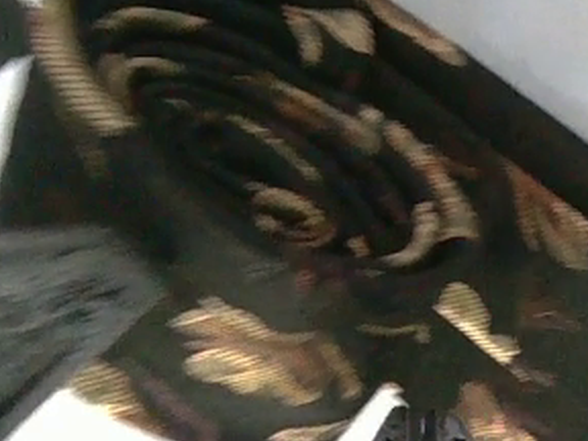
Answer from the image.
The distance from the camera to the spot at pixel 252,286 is 133 millimetres.
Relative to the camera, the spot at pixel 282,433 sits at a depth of 146 millimetres.
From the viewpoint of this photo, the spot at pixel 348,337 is 145 millimetres away.
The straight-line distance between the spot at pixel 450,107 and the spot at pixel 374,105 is 13 millimetres.
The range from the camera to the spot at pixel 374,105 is 156 millimetres.
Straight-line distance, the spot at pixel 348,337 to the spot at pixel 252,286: 21 millimetres.
